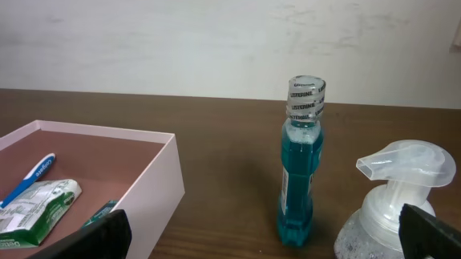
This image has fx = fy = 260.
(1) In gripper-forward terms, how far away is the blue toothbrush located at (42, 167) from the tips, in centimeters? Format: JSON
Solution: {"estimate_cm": 20.9}
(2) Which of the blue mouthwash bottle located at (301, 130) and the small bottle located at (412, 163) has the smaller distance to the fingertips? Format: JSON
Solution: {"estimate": "small bottle"}
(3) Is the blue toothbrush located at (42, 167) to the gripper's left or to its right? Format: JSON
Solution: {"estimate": "left"}
